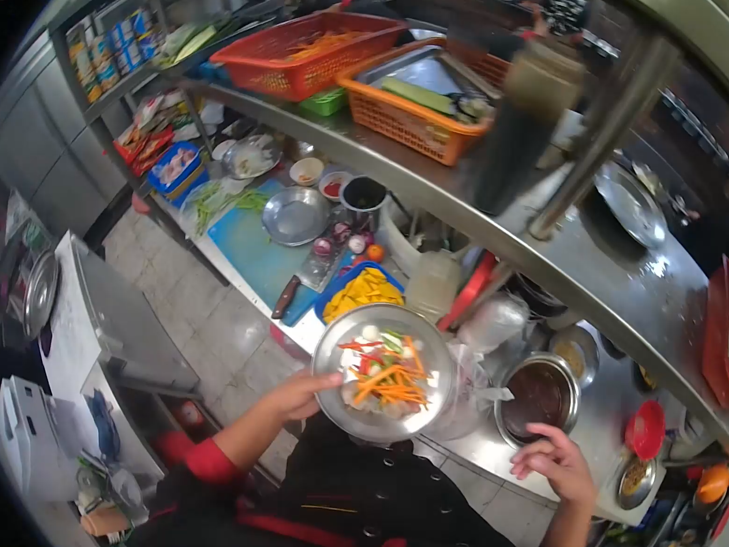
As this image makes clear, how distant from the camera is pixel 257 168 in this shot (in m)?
0.894

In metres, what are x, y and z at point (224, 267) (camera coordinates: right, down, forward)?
(-0.425, -0.017, 0.802)

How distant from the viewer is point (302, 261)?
794 millimetres

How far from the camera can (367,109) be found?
0.354 metres

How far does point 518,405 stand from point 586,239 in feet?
1.606

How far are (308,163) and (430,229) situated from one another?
1.565 ft

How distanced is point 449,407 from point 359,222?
0.546 m

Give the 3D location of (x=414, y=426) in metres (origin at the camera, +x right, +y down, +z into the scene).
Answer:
(0.067, 0.223, 0.374)

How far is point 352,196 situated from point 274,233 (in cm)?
25.2

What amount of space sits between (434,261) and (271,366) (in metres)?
1.303

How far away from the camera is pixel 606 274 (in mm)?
297

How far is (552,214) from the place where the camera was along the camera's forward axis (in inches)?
11.05

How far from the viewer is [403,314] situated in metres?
0.422

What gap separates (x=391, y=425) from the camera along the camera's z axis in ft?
1.241

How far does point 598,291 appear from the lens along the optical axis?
0.286 metres

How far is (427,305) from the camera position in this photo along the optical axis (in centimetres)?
55.8

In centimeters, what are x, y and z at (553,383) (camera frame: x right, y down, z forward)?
(50.5, 30.6, 62.1)

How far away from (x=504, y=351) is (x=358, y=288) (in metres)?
0.436
